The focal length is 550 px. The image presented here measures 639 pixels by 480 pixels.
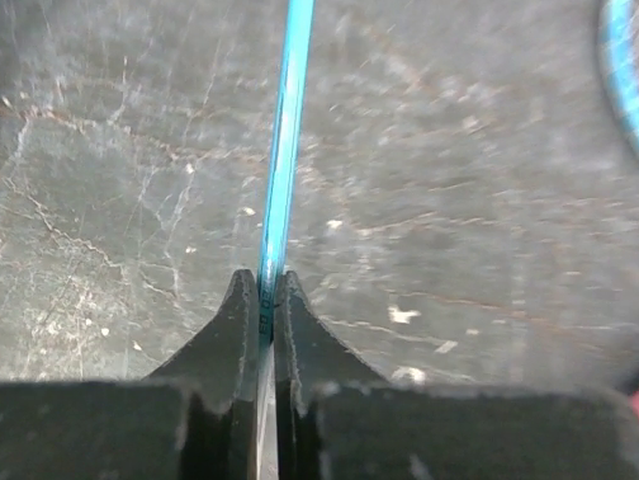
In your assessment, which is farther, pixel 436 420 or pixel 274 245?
pixel 274 245

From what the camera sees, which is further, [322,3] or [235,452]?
[322,3]

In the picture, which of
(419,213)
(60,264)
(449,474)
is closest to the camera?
(449,474)

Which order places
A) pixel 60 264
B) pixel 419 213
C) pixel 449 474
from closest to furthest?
pixel 449 474 < pixel 60 264 < pixel 419 213

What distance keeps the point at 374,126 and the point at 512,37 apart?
0.268 feet

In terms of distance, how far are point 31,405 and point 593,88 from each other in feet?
0.933

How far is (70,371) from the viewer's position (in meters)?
0.200

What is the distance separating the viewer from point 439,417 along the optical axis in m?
0.034

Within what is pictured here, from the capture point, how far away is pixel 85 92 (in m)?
0.217

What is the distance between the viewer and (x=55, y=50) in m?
0.217

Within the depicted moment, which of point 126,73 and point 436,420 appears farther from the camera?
point 126,73

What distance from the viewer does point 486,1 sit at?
0.848ft

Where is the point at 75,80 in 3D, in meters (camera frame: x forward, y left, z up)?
(0.216, 0.101, 0.066)

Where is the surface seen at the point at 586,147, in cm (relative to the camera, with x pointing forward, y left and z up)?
(25.8, -12.1, 4.2)

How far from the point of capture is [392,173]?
0.780ft

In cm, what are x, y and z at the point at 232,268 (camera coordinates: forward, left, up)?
(21.8, 3.5, -1.1)

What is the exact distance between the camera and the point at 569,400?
3.5cm

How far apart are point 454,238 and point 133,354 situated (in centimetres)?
14.0

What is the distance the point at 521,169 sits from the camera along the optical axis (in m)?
0.250

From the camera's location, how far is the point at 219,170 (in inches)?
8.78

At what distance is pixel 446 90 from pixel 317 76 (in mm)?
59

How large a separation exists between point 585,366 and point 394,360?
83 millimetres

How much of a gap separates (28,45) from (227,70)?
0.083 metres
